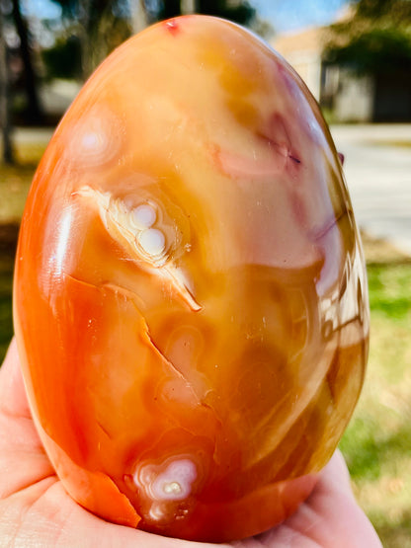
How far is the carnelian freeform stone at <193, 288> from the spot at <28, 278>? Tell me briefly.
Around 3.9 cm, point to point.
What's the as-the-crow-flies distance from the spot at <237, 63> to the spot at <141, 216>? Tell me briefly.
Best guess: 4.3 cm.
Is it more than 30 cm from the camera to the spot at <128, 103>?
no
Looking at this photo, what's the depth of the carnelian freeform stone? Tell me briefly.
Depth: 21.2 cm.
